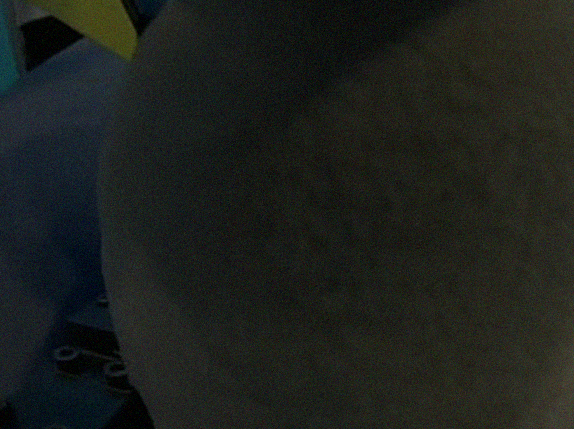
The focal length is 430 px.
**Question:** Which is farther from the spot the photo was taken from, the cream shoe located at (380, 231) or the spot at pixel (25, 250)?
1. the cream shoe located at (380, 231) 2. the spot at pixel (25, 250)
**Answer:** 2.

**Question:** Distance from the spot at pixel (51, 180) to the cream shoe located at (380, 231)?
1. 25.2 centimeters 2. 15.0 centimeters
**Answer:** 1.

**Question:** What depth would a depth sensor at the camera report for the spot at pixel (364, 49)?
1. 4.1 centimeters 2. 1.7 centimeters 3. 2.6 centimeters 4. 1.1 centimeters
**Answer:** 1.

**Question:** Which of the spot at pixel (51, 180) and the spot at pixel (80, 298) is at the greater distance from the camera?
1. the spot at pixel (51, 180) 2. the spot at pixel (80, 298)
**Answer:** 1.

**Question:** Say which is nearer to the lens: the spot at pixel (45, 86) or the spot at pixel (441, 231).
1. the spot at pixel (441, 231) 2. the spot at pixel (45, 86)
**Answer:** 1.

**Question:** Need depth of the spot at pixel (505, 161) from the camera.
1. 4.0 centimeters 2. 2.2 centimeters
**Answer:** 1.

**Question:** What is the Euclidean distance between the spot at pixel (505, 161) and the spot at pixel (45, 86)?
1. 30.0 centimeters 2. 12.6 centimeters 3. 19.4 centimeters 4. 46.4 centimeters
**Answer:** 4.

